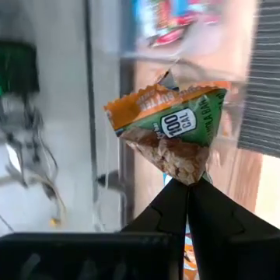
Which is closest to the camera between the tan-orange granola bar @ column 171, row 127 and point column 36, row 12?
tan-orange granola bar @ column 171, row 127
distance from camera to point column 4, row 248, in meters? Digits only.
0.036
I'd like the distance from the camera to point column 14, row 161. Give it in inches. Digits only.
126.6
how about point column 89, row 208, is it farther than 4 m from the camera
No.
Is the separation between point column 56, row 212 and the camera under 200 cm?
No.
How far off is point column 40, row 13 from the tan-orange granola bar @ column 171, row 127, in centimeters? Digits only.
271.8
